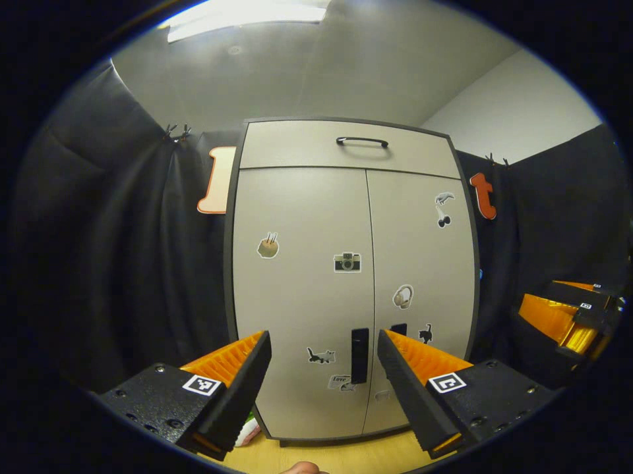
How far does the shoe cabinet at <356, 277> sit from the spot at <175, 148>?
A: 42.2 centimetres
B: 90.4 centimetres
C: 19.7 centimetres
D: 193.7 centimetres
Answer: B
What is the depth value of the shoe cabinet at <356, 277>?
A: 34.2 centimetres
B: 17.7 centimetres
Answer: A
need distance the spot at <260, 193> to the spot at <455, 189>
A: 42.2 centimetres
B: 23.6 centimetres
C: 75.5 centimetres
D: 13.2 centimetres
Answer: A
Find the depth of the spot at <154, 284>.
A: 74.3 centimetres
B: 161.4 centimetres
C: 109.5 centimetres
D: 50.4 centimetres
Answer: D
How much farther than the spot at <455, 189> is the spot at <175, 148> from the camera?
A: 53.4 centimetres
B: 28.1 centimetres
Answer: B
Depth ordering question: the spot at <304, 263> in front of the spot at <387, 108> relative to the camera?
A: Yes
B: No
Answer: A
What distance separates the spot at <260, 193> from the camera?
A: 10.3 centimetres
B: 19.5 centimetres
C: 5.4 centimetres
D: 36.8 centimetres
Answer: D
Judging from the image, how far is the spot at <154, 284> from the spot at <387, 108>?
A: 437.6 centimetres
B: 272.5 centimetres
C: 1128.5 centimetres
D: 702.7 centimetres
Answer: B
